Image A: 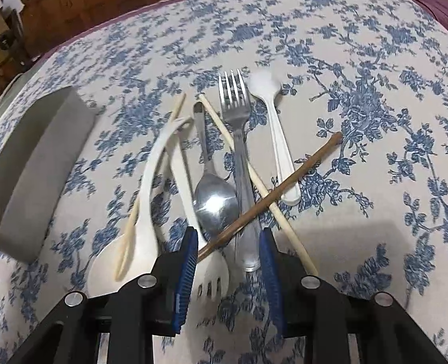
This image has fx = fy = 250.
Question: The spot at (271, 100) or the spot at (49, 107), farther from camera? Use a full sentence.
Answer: When the spot at (271, 100) and the spot at (49, 107) are compared by camera distance, the farther is the spot at (49, 107).

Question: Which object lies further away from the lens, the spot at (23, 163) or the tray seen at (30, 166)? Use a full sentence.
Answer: For the spot at (23, 163) versus the tray seen at (30, 166), the deeper object is the spot at (23, 163).

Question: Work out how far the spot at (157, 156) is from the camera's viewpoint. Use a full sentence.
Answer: The spot at (157, 156) appears at a camera distance of 19.5 centimetres.

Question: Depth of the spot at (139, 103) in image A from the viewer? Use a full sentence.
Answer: The depth of the spot at (139, 103) in image A is 26.6 centimetres.

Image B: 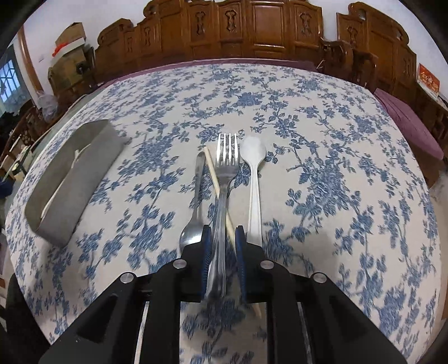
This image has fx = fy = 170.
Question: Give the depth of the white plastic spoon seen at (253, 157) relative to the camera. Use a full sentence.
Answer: The distance between the lens and the white plastic spoon seen at (253, 157) is 18.1 centimetres.

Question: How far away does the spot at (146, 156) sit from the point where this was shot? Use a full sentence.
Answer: The spot at (146, 156) has a depth from the camera of 22.5 centimetres.

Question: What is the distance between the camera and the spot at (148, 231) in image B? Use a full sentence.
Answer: The z-distance from the camera to the spot at (148, 231) in image B is 16.0 centimetres.

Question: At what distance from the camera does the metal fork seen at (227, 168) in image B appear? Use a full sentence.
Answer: The metal fork seen at (227, 168) in image B appears at a camera distance of 19.3 centimetres.

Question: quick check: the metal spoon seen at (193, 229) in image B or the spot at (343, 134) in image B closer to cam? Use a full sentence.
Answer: Between the metal spoon seen at (193, 229) in image B and the spot at (343, 134) in image B, the one more in the foreground is the metal spoon seen at (193, 229) in image B.

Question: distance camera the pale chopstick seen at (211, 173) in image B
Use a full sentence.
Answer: Relative to the camera, the pale chopstick seen at (211, 173) in image B sits at a depth of 18.8 centimetres.

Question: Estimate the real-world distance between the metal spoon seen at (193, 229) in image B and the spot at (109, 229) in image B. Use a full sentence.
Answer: Measured point to point, the metal spoon seen at (193, 229) in image B and the spot at (109, 229) in image B are 10.8 centimetres apart.

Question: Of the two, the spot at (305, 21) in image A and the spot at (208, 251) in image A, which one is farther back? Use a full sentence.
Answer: Comparing the spot at (305, 21) in image A with the spot at (208, 251) in image A, the object at greater depth is the spot at (305, 21) in image A.

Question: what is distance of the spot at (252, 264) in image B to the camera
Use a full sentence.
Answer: From the lens, the spot at (252, 264) in image B is about 8.1 centimetres away.

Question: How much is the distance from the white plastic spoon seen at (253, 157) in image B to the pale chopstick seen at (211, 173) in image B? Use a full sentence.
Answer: The vector from the white plastic spoon seen at (253, 157) in image B to the pale chopstick seen at (211, 173) in image B has a length of 4.9 centimetres.

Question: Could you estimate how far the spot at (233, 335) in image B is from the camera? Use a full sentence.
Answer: The depth of the spot at (233, 335) in image B is 9.9 centimetres.

